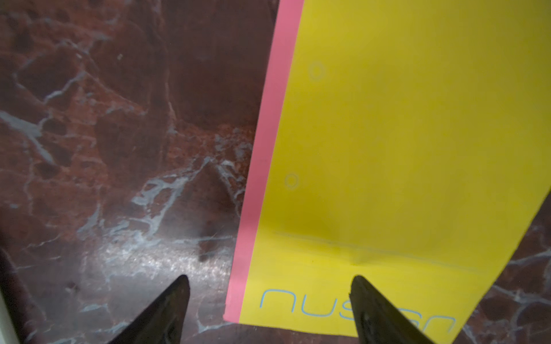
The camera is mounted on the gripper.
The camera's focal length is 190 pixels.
### Would the fingertips end up beyond the pink cover at (x=274, y=84) if the gripper moved forward exactly 54 mm? Yes or no?
Yes.

### which vertical way in the frame should the gripper move to stay clear of the pink cover at (x=274, y=84)?
down

